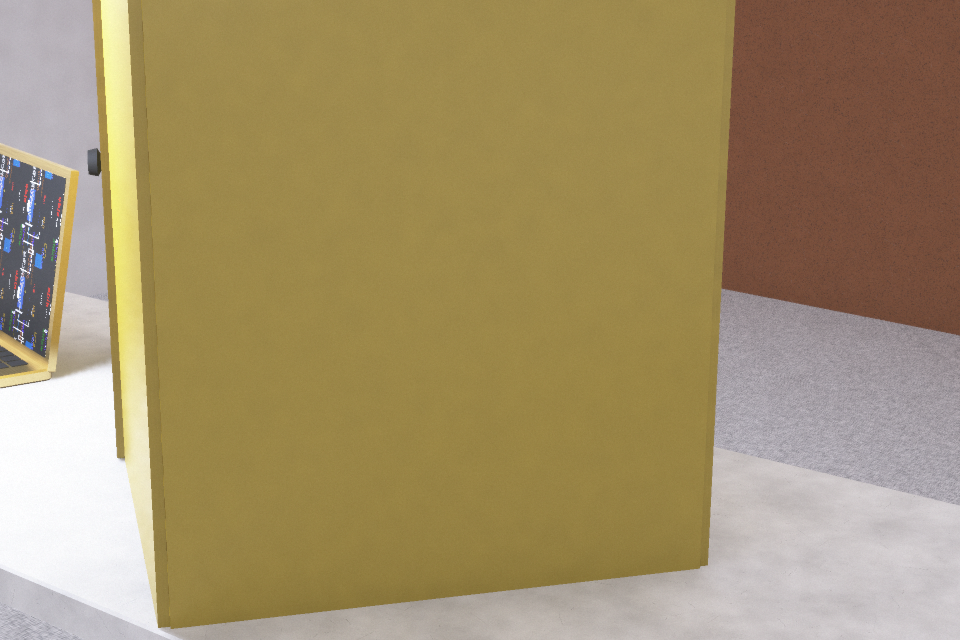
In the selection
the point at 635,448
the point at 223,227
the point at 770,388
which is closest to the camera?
the point at 223,227

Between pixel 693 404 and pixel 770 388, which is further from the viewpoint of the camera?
pixel 770 388

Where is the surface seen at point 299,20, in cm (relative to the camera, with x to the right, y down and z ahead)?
(-10.5, -17.4, 91.2)

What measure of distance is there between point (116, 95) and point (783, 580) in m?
0.558

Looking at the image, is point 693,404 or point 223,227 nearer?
point 223,227

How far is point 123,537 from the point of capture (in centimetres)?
112.5

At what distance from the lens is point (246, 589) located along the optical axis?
3.253ft

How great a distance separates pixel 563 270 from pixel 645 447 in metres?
0.139

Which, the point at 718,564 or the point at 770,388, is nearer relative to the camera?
the point at 718,564

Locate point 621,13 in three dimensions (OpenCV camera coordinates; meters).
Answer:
(0.087, -0.189, 0.965)

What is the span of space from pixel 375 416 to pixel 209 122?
0.212 meters

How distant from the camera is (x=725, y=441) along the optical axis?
3768 mm

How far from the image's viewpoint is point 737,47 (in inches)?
199.44

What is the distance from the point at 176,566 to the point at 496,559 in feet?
0.685

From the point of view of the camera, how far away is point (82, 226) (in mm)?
5041

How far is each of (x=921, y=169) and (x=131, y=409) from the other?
3.948 m

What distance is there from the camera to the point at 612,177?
0.991m

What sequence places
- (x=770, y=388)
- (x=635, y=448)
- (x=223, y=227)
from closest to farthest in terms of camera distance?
1. (x=223, y=227)
2. (x=635, y=448)
3. (x=770, y=388)

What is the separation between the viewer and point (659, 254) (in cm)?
101.3

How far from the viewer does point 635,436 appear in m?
1.041

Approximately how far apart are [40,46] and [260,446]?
13.561 feet

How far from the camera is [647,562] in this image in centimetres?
106.8

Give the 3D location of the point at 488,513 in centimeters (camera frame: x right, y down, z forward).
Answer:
(0.6, 12.7, 102.5)
